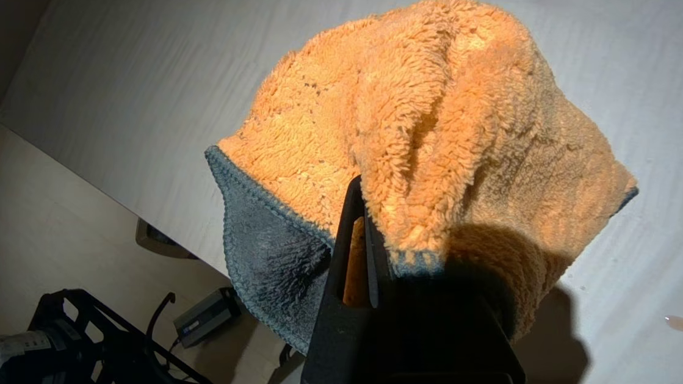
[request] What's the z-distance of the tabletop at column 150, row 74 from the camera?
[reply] 466mm
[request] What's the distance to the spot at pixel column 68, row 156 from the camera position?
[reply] 496mm
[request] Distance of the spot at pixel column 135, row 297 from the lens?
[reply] 1495mm
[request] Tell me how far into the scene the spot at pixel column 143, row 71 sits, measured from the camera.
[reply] 471mm
